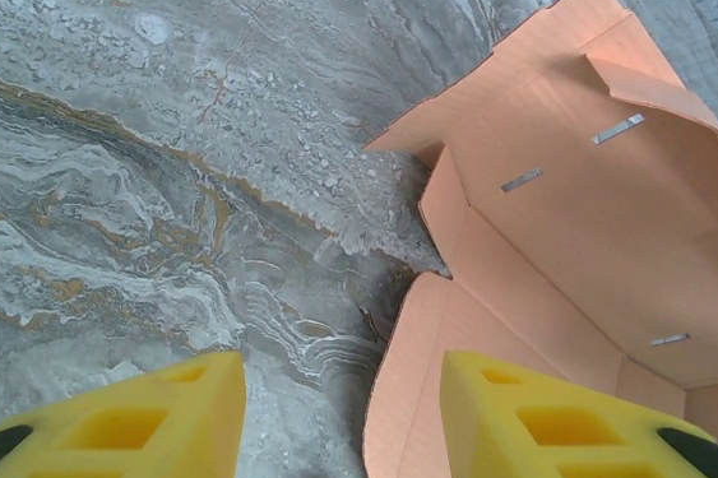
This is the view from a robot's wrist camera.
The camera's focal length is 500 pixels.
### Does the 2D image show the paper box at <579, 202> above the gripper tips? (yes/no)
Yes.

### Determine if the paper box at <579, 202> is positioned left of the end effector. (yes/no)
No.

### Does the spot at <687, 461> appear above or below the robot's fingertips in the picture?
The spot at <687, 461> appears below the robot's fingertips in the picture.

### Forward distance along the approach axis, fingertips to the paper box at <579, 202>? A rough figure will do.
5 inches ahead.

